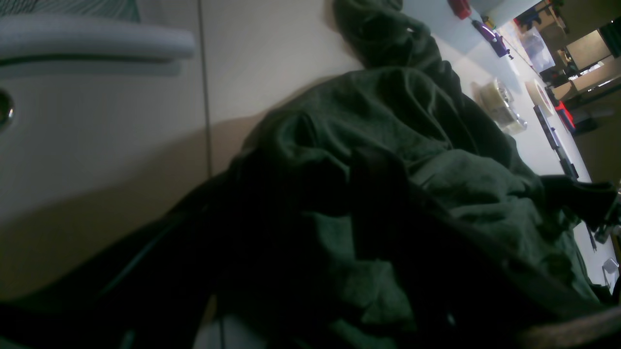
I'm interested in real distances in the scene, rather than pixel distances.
- Let me check the distance from point (27, 114) to point (81, 79). Round it.
- 2 cm
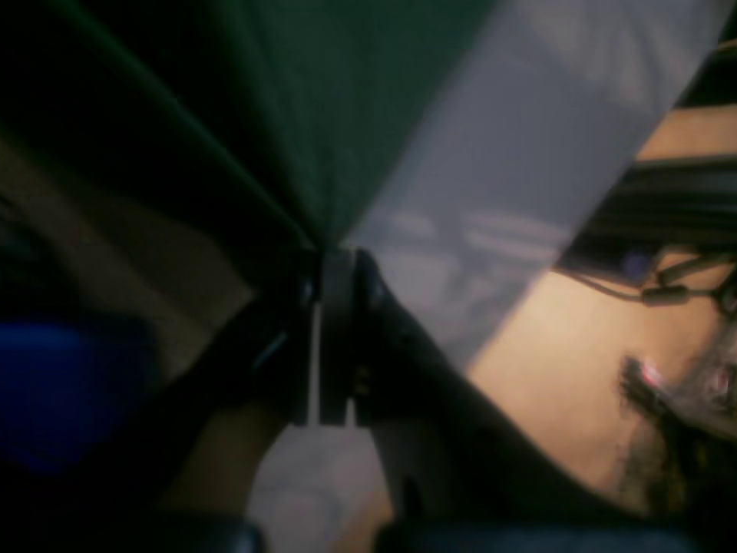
- Let me check the distance from point (543, 42) to point (24, 259). Round it.
- 30 cm
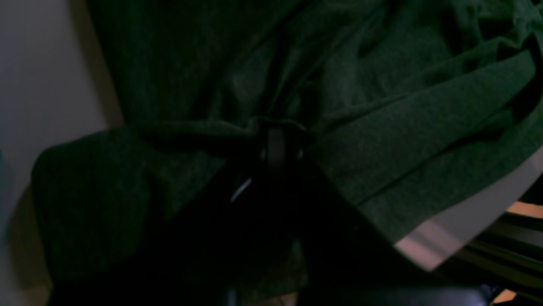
- Let me check the distance from point (72, 42) to point (38, 236). Round it.
- 8 cm
